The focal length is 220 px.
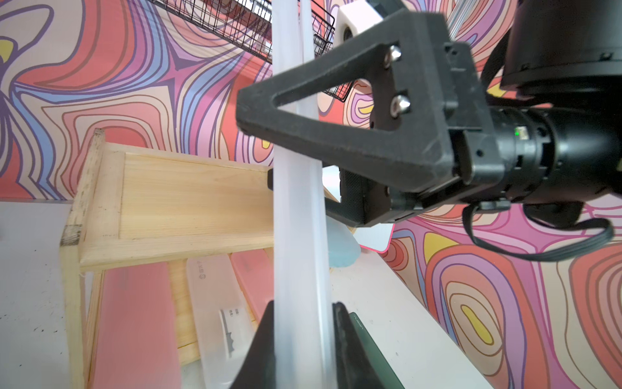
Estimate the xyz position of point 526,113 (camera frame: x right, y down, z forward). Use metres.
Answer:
(0.118, -0.040, 0.119)

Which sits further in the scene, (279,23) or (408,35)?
(279,23)

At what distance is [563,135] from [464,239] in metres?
0.603

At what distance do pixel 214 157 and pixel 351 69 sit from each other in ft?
1.775

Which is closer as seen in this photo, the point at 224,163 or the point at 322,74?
the point at 322,74

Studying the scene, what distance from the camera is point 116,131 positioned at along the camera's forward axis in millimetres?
438

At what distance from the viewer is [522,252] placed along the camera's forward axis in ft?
1.700

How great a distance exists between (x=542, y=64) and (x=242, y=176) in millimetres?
328

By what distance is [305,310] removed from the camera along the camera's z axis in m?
0.077

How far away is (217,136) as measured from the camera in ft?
1.772

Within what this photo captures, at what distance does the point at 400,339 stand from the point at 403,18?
22.55 inches

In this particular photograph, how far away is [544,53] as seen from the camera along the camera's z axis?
0.354ft

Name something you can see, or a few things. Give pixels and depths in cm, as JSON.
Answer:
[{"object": "teal case", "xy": [340, 246], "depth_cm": 25.9}]

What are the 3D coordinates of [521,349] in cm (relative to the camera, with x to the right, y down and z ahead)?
(49.0, 34.8, 50.8)

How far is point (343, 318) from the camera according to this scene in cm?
8.1

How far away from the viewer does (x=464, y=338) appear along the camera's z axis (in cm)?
59.9

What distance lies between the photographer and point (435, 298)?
2.177 ft

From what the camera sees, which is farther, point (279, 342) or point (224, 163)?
point (224, 163)
